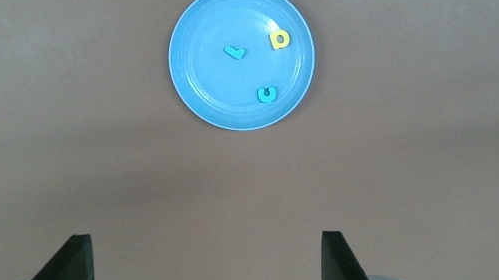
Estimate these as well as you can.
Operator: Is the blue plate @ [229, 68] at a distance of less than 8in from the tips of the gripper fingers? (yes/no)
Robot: No
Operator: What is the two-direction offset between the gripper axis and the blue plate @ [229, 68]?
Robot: 0.1in right / 2.6in up
